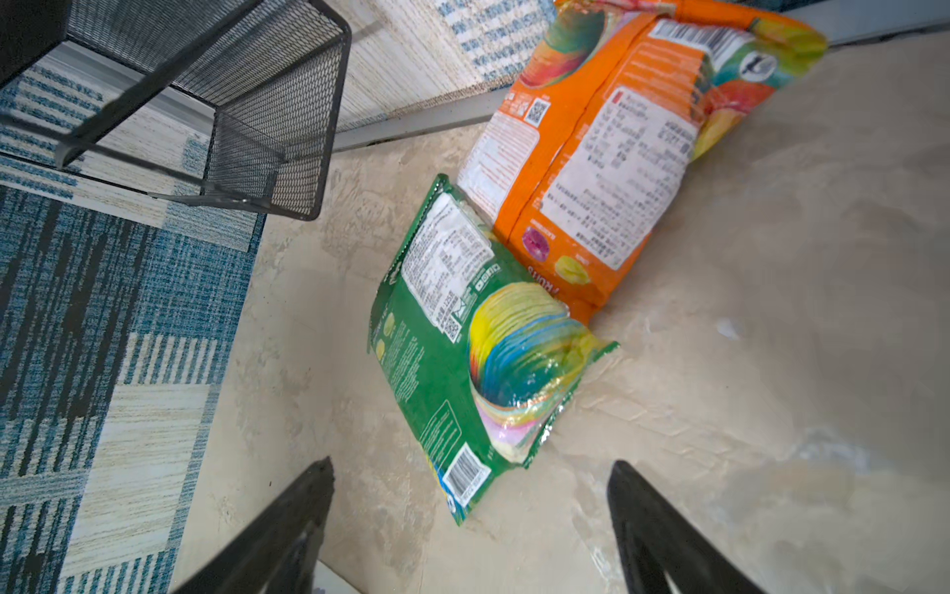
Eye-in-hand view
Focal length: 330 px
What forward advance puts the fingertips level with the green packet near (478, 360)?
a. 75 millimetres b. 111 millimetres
a
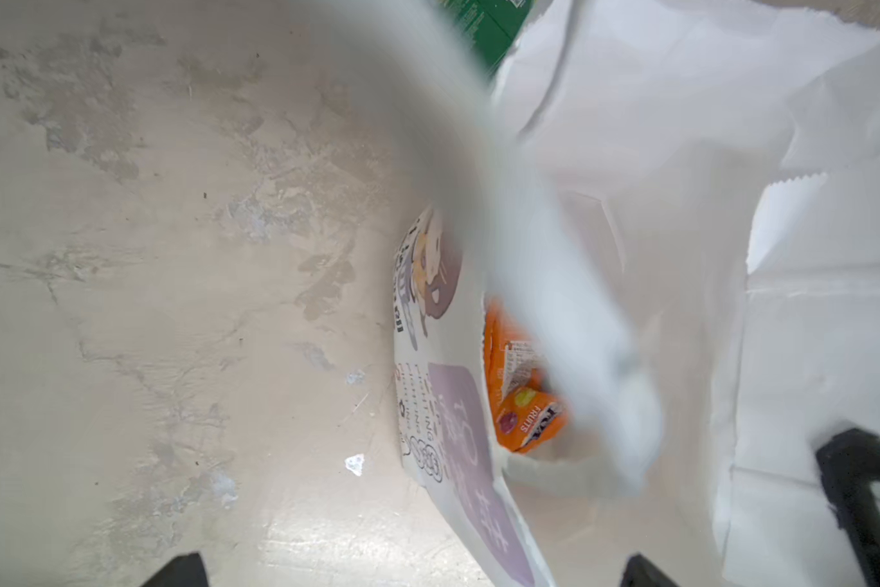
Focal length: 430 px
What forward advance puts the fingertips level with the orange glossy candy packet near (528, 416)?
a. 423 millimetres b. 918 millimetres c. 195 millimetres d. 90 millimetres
c
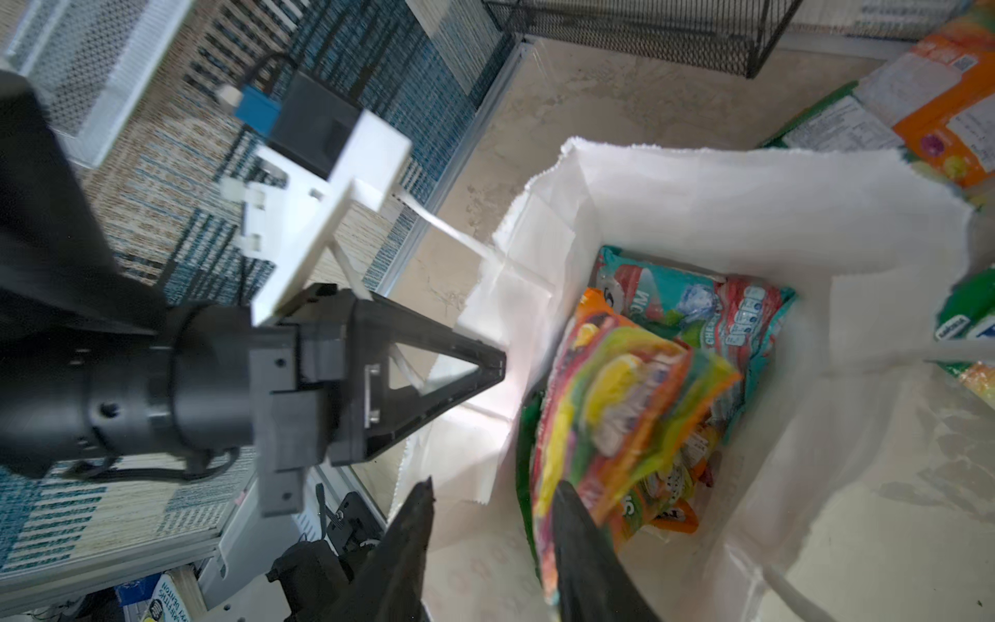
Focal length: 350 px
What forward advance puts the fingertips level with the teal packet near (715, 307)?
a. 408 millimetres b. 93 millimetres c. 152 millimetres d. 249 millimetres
c
